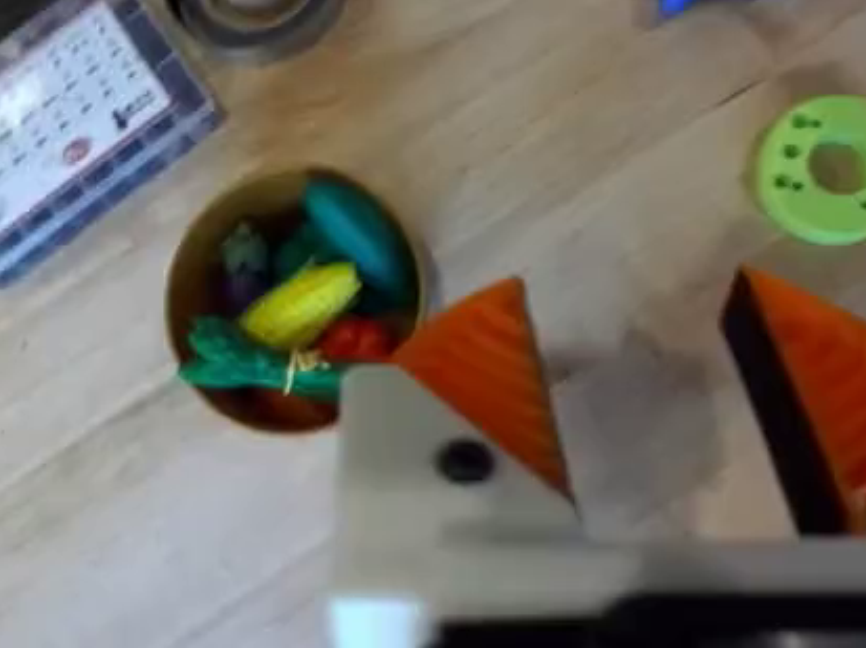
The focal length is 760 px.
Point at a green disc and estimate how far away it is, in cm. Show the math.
Position in the image: (837, 162)
Endpoints: (837, 97), (837, 244)
Apparent span = 244 - 97 = 147 px
Actual span: about 9.2 cm
Distance = focal length * actual span / apparent span = 760 * 9.2 / 147 = 47.6 cm
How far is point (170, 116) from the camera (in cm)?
49.8
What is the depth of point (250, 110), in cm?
53.2
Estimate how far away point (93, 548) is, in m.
0.476
